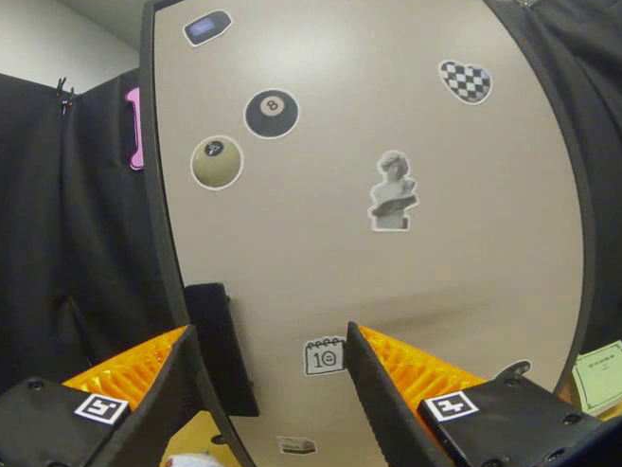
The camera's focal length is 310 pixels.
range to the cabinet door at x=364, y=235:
23.0 cm.
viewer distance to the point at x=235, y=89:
23.2 cm.
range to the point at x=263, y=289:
24.1 cm.
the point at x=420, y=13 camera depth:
20.8 cm.
